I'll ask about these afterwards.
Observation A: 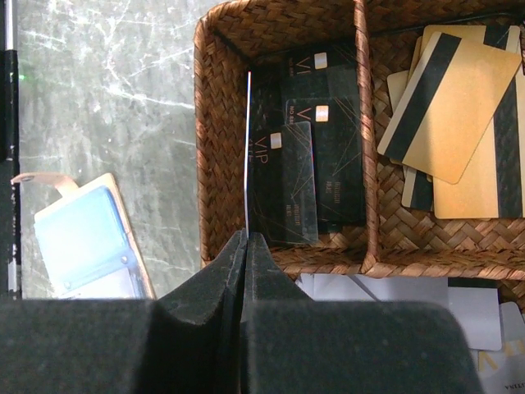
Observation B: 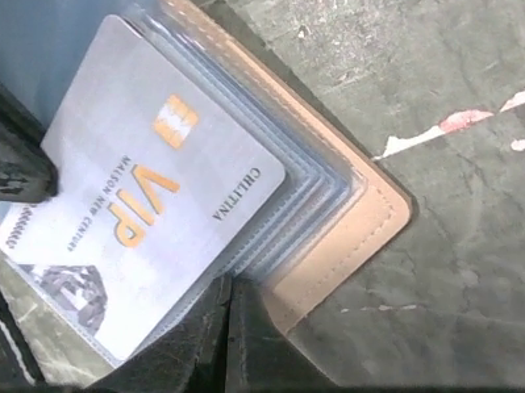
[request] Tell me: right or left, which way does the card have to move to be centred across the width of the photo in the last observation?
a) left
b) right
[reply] b
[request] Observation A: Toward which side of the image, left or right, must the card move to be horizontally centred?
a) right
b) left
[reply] b
